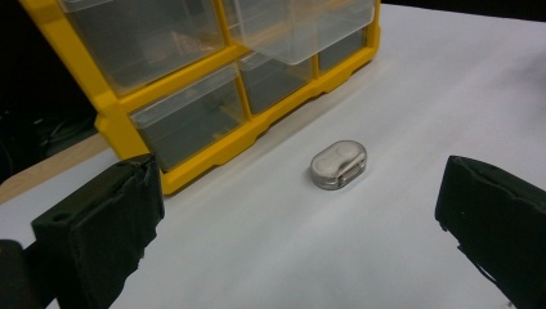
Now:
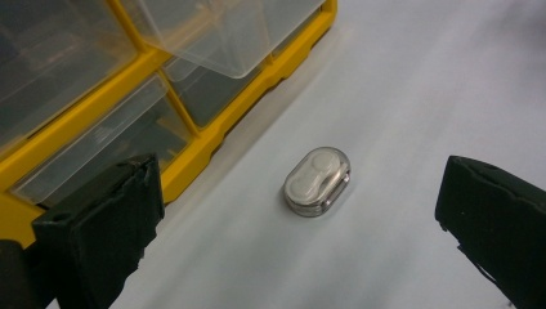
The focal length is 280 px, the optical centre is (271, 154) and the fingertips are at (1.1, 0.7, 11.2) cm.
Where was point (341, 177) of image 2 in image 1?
[357, 162]
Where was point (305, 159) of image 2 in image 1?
[332, 146]
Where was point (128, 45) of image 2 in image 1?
[220, 39]
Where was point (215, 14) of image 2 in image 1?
[287, 27]
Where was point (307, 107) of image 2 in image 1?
[340, 115]
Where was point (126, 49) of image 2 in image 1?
[218, 42]
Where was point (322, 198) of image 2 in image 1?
[340, 174]
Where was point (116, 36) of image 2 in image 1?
[213, 34]
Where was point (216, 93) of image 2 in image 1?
[271, 94]
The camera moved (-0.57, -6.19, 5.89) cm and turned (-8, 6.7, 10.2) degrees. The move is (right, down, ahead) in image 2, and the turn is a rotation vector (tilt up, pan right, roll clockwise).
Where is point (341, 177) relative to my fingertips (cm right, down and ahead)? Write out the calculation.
Same point in image 1: (357, 162)
Lens distortion: small
Corrected for the turn = (357, 162) rotated by (8, -6.7, -10.2) degrees = (320, 111)
Parallax in y = 111 - 177 = -66 px
Pixels from centre = 111 - 154 = -43 px
Depth = (focal length · move down - pixels from centre · move ahead) / parallax = (280 · (-6.19) - (-43) · 5.89) / (-66) = (-1733.2 - (-253.27)) / (-66) = -1479.93 / (-66) = 22.4 cm
Right of the camera = (x - centre x) · depth / focal length = (341 - 271) · 22.4 / 280 = 5.6 cm
Down from the camera = (y - centre y) · depth / focal length = (177 - 154) · 22.4 / 280 = 1.8 cm
From the fingertips = (right, down, depth) - fingertips = (5.6, 1.8, 22.4) - (1.1, 0.7, 11.2) = (4.5, 1.1, 11.2) cm
Would the fingertips close on that exact spot? no
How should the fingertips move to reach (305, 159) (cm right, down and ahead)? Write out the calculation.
Same point in image 1: (332, 146)
Lens distortion: small
Corrected for the turn = (332, 146) rotated by (8, -6.7, -10.2) degrees = (293, 99)
Parallax in y = 99 - 159 = -60 px
Pixels from centre = 99 - 154 = -55 px
Depth = (focal length · move down - pixels from centre · move ahead) / parallax = (280 · (-6.19) - (-55) · 5.89) / (-60) = (-1733.2 - (-323.95)) / (-60) = -1409.25 / (-60) = 23.5 cm
Right of the camera = (x - centre x) · depth / focal length = (305 - 271) · 23.5 / 280 = 2.9 cm
Down from the camera = (y - centre y) · depth / focal length = (159 - 154) · 23.5 / 280 = 0.4 cm
From the fingertips = (right, down, depth) - fingertips = (2.9, 0.4, 23.5) - (1.1, 0.7, 11.2) = (1.8, -0.3, 12.3) cm
Would the fingertips close on that exact spot? no
